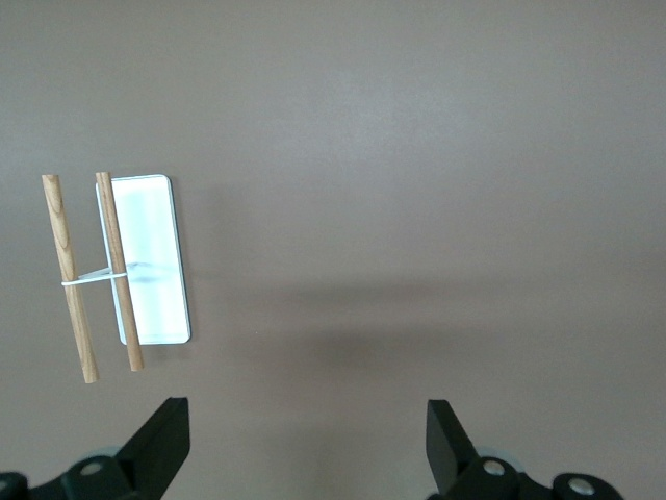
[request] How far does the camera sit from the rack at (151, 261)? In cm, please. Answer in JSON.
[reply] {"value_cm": 57.2}
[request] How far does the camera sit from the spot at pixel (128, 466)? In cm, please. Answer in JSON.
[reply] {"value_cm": 11.2}
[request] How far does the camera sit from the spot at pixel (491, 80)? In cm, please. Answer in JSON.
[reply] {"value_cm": 48.9}
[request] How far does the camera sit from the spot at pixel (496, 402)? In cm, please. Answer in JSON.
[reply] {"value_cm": 56.0}
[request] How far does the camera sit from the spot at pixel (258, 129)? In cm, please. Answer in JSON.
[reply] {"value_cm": 52.7}
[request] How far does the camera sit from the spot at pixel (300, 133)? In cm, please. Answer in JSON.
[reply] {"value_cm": 52.3}
